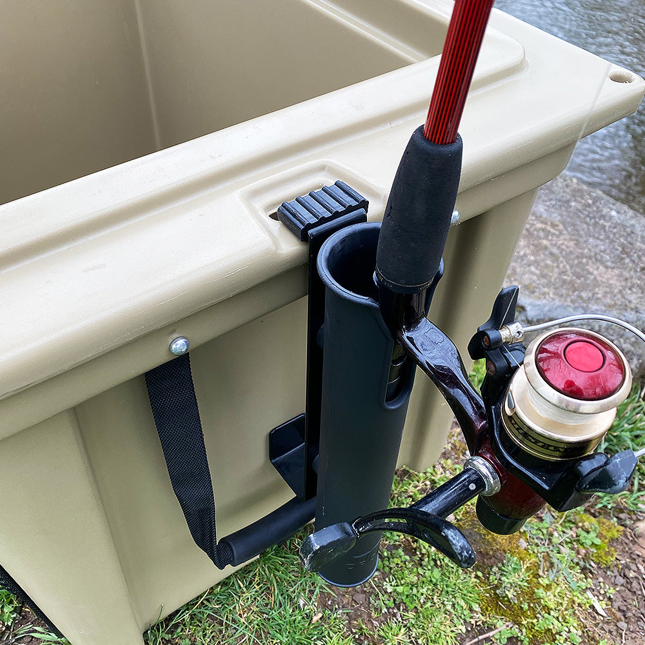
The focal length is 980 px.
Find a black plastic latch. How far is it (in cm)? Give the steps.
Location: (320, 208)
Edges: (280, 221), (360, 193)
Size in pixels = √((360 − 280)² + (221 − 193)²) = 85 px
True size ≈ 4.7 cm
Distance = focal length × true size ÷ size in pixels = 980 × 4.7 ÷ 85 = 54.2 cm
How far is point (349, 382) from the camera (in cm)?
58.2
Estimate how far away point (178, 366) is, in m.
0.563
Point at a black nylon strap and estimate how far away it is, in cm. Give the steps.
Location: (186, 452)
Edges: (165, 363), (219, 568)
Size in pixels = √((219 − 165)² + (568 − 363)²) = 212 px
True size ≈ 13.2 cm
Distance = focal length × true size ÷ size in pixels = 980 × 13.2 ÷ 212 = 61.0 cm
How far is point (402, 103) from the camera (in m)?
0.633
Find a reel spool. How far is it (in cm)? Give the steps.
Location: (565, 393)
Edges: (526, 451), (605, 338)
Size in pixels = √((605 − 526)² + (451 − 338)²) = 138 px
True size ≈ 6.9 cm
Distance = focal length × true size ÷ size in pixels = 980 × 6.9 ÷ 138 = 49.0 cm
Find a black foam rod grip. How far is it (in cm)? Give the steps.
Location: (418, 215)
Edges: (398, 292), (436, 144)
Size in pixels = √((436 − 398)² + (292 − 144)²) = 153 px
True size ≈ 7.5 cm
Distance = focal length × true size ÷ size in pixels = 980 × 7.5 ÷ 153 = 48.0 cm
